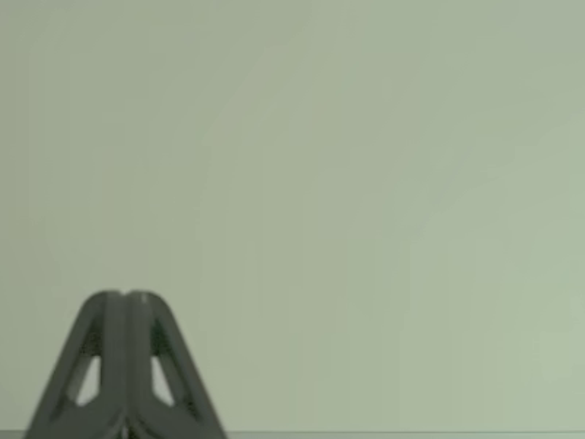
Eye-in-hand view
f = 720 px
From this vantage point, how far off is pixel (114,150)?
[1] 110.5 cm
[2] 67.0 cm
[2] 67.0 cm
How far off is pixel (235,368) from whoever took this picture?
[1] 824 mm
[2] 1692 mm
[1] 824 mm
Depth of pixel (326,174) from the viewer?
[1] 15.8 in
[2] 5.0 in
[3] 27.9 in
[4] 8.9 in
[3] 27.9 in
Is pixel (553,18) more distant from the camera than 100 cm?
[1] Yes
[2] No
[2] No
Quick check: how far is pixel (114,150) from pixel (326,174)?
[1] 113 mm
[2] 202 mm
[2] 202 mm
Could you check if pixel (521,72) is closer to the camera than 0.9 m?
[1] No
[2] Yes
[2] Yes
